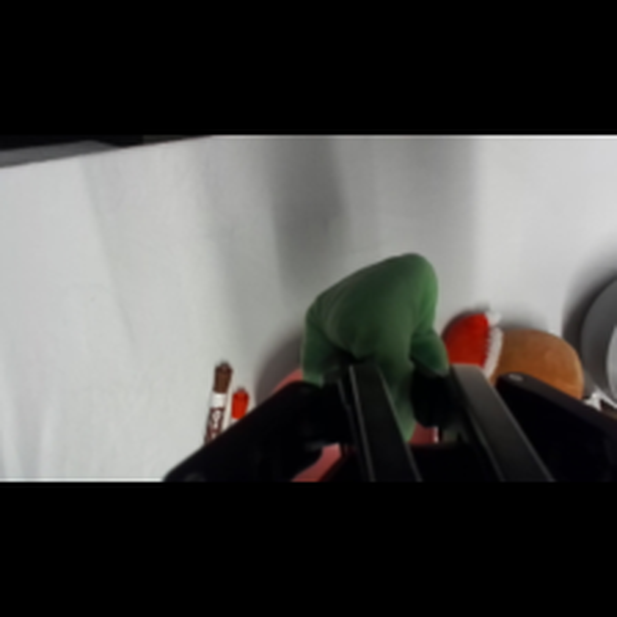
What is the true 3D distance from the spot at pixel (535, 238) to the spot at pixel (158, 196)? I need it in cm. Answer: roughly 38.2 centimeters
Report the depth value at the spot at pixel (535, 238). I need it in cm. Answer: roughly 34.6 centimeters
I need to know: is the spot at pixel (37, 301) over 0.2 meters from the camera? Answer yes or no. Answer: yes
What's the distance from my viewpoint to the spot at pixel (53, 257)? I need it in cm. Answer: roughly 32.7 centimeters
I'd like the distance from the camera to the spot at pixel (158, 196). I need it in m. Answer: roughly 0.319 meters
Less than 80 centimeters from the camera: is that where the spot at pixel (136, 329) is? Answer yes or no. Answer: yes
